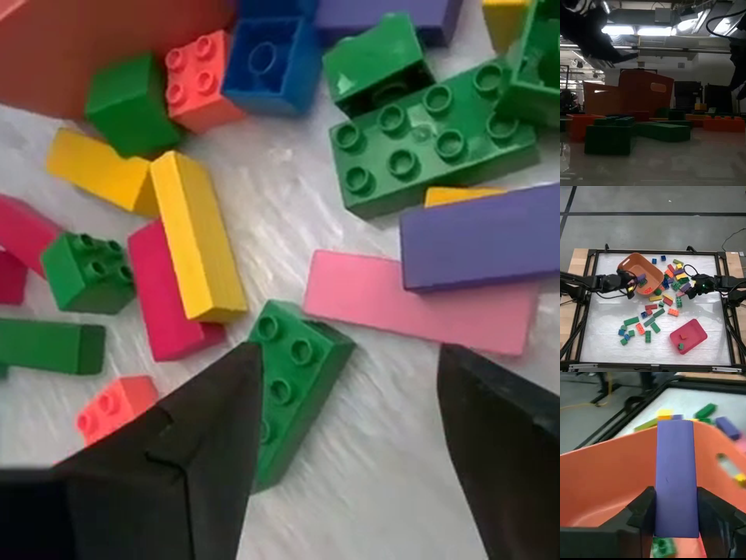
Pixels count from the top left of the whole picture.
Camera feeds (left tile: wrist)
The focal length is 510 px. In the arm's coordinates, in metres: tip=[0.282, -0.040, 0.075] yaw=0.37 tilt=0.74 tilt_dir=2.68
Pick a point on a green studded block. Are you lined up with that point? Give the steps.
Green studded block: at (296, 378)
Where the gripper would land if lowered straight down: (453, 366)
Error right in the picture ≈ -0.050 m
Error up in the picture ≈ -0.004 m
Picture right, in the arm's axes = (cos(yaw), sin(yaw)) = (cos(0.37), sin(0.37)) = (0.932, 0.362)
Picture up, in the arm's axes = (-sin(yaw), cos(yaw)) = (-0.362, 0.932)
Move = error right × picture right + error up × picture up = -0.050 × (0.932, 0.362) + (-0.004) × (-0.362, 0.932) = (-0.045, -0.022) m
Target = tip + move = (0.282, -0.040) + (-0.045, -0.022) = (0.237, -0.062) m
Length of the move = √((-0.045)² + (-0.022)²) = 0.050 m
Lined up (within 0.02 m)? 0.050 ≥ 0.02, so no
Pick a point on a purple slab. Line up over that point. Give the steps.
Purple slab: at (557, 226)
Where the gripper would land if lowered straight down: (453, 366)
Error right in the picture ≈ 0.037 m
Error up in the picture ≈ 0.037 m
Picture right, in the arm's axes = (cos(yaw), sin(yaw)) = (cos(0.37), sin(0.37)) = (0.932, 0.362)
Picture up, in the arm's axes = (-sin(yaw), cos(yaw)) = (-0.362, 0.932)
Move = error right × picture right + error up × picture up = 0.037 × (0.932, 0.362) + 0.037 × (-0.362, 0.932) = (0.021, 0.048) m
Target = tip + move = (0.282, -0.040) + (0.021, 0.048) = (0.303, 0.008) m
Length of the move = √(0.021² + 0.048²) = 0.052 m
Already lined up (within 0.02 m)? 0.052 ≥ 0.02, so no
